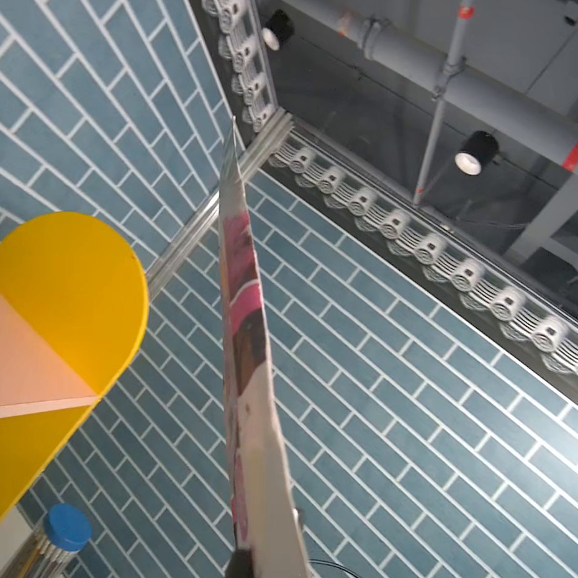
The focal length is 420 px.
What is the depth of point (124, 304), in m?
0.452
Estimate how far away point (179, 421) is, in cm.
83.1
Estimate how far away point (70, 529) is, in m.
0.575
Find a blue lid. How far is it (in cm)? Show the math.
Location: (66, 524)
Endpoints: (47, 513), (87, 543)
Span in the image = sqrt((87 - 47)^2 + (543 - 513)^2) = 50 px
Physical span: about 6.6 cm
Distance from the camera = focal length * physical span / span in the image = 420 * 6.6 / 50 = 55.4 cm
